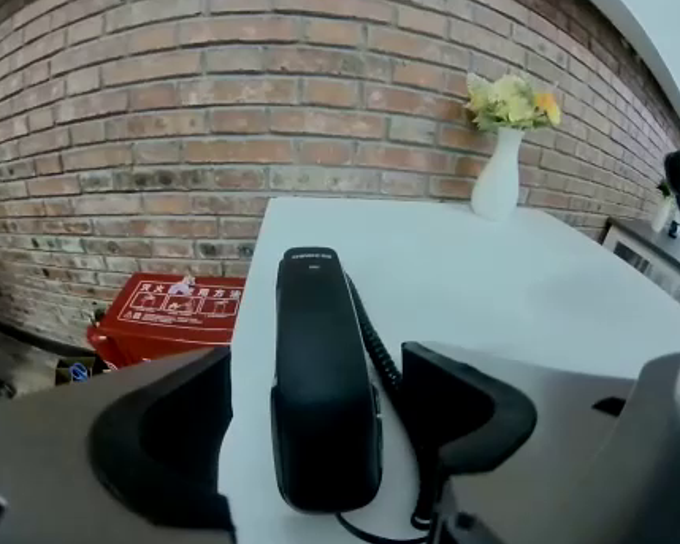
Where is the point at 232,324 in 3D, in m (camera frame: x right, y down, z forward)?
(-0.216, 0.111, 0.459)

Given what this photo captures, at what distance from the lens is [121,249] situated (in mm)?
475

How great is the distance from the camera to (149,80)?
0.284m

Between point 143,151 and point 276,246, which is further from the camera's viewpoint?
point 143,151

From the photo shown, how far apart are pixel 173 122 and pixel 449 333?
1.851ft

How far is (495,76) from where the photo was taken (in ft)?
1.280

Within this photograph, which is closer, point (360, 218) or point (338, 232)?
point (338, 232)

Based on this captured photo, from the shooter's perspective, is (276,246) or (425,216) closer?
(276,246)

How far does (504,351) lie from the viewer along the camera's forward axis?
0.679 feet

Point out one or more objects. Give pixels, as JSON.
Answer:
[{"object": "telephone", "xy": [324, 384]}]

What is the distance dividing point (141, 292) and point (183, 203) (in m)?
0.240

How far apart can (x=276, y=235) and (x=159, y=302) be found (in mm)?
360

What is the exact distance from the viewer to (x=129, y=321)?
40.6 cm

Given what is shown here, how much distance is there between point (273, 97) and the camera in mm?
361

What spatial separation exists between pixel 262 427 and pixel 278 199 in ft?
1.366

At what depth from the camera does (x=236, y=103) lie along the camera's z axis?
354 millimetres

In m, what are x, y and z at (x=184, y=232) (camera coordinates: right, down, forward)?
(-0.360, -0.083, 0.483)

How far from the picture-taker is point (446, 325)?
0.755ft
